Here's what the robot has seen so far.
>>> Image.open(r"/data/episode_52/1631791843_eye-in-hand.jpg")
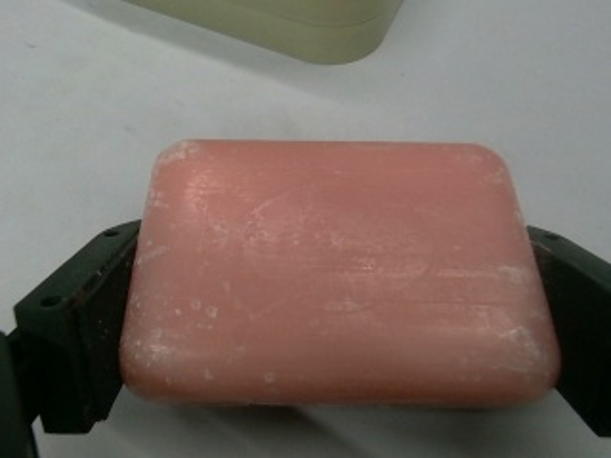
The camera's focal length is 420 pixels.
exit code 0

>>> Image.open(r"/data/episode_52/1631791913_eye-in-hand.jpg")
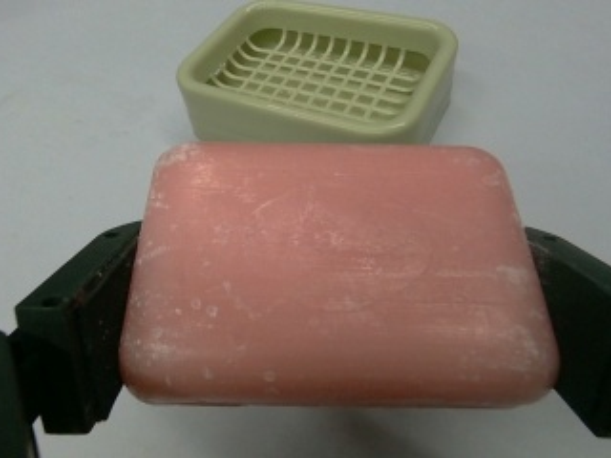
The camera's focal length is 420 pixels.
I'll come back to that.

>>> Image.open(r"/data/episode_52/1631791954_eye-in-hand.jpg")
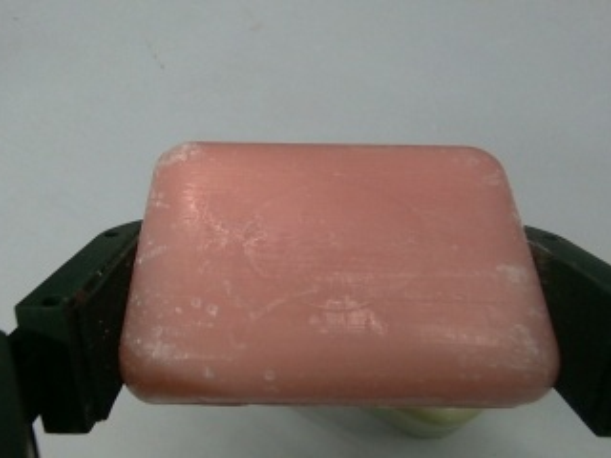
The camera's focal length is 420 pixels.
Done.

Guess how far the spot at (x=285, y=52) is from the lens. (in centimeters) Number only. 27.5
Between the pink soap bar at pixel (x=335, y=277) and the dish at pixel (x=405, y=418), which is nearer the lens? pink soap bar
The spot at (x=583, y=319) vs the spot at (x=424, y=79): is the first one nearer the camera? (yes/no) Yes
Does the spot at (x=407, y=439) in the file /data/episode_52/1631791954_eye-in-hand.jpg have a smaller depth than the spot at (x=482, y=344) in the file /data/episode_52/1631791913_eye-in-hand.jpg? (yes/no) No
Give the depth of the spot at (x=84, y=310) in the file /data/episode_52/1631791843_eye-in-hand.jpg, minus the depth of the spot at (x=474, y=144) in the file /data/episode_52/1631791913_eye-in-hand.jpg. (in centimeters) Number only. -13.2
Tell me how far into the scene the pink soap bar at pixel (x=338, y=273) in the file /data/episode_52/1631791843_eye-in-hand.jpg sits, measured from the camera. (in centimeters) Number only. 7.0
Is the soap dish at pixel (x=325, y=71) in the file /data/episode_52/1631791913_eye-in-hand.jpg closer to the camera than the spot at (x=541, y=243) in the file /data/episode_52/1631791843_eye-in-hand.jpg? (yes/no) No
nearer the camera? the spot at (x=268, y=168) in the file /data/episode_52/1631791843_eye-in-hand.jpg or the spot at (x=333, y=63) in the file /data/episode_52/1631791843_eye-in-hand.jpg spot at (x=268, y=168) in the file /data/episode_52/1631791843_eye-in-hand.jpg
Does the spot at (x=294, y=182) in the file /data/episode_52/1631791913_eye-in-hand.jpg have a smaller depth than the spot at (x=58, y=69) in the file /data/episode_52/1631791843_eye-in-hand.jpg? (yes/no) Yes
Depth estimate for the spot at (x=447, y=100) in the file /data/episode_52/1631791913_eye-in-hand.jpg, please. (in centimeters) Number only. 20.6
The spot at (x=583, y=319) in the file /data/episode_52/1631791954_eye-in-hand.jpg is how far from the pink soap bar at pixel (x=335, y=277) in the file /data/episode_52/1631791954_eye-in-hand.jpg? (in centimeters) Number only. 4.4
